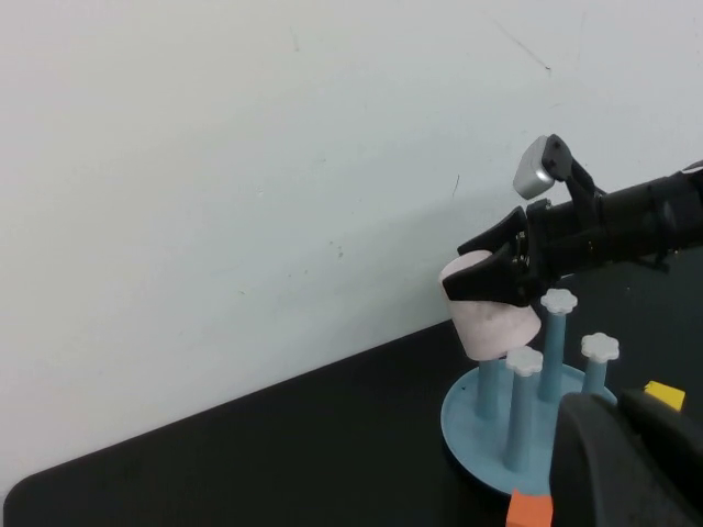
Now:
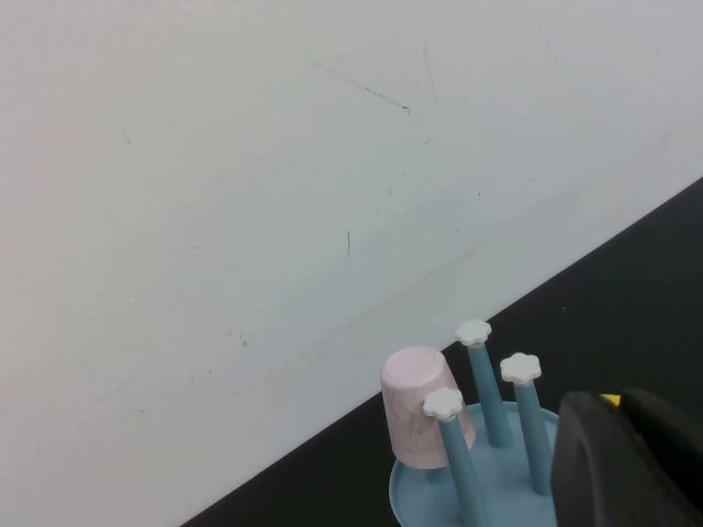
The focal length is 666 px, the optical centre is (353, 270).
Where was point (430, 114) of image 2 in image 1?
[568, 79]
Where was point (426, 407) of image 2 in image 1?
[509, 361]
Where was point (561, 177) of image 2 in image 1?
[667, 163]
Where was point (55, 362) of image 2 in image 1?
[185, 237]
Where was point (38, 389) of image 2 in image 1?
[166, 256]
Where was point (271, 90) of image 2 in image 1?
[434, 27]
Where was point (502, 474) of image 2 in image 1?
[545, 427]
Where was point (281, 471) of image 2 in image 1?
[344, 372]
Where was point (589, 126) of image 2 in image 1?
out of view
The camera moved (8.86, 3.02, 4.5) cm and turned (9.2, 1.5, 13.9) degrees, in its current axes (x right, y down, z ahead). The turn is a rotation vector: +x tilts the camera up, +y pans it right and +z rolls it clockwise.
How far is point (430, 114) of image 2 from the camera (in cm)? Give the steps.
In image 1: (568, 79)
Lens distortion: small
With the camera's turn undone = (568, 79) rotated by (-9.2, -1.5, -13.9) degrees = (504, 149)
Shift in x = 504 - 430 = 74 px
Pixels from centre = 504 - 353 = 151 px
Depth = (focal length · move right - pixels from centre · move ahead) / shift = (666 · 8.86 - 151 · 4.5) / 74 = (5900.76 - 679.5) / 74 = 5221.26 / 74 = 70.6 cm
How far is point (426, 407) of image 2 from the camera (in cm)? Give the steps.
In image 1: (509, 361)
Lens distortion: small
With the camera's turn undone = (509, 361) rotated by (-9.2, -1.5, -13.9) degrees = (526, 432)
Shift in x = 526 - 426 = 100 px
Pixels from centre = 526 - 353 = 173 px
Depth = (focal length · move right - pixels from centre · move ahead) / shift = (666 · 8.86 - 173 · 4.5) / 100 = (5900.76 - 778.5) / 100 = 5122.26 / 100 = 51.2 cm
